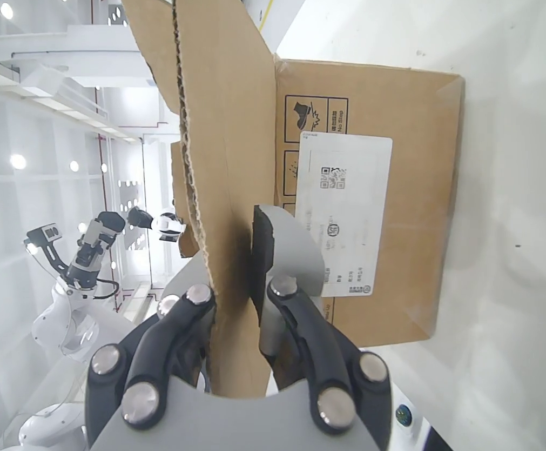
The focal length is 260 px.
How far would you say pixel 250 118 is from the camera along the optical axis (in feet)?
0.421

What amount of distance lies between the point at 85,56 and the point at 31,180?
2.563 metres

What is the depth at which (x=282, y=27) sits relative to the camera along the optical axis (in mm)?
2591

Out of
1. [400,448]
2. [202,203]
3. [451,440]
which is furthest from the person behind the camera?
[400,448]

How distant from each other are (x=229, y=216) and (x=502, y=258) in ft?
0.681

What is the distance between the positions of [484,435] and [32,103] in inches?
269.78

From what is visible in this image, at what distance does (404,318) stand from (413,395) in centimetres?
11.0

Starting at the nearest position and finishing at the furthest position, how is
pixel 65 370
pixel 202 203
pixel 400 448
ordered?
1. pixel 202 203
2. pixel 400 448
3. pixel 65 370

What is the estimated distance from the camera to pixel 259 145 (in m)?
0.140

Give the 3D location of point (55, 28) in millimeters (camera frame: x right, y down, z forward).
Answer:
(-4419, -4056, 4538)

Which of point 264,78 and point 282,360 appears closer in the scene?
point 282,360

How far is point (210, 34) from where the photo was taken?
0.302 ft

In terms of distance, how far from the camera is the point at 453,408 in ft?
0.762

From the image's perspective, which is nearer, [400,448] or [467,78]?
[467,78]

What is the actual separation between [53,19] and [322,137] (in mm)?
7453

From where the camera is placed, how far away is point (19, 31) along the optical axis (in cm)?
374.1

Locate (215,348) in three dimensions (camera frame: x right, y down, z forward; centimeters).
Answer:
(-2.1, 4.5, 9.1)

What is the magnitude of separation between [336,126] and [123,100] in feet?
25.516

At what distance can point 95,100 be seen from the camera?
5.974 meters

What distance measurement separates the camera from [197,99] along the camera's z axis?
83mm

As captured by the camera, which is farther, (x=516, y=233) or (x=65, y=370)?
(x=65, y=370)

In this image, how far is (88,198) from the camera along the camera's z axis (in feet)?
19.780

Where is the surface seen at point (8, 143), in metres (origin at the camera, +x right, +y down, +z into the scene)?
(-4.495, -1.409, 3.760)
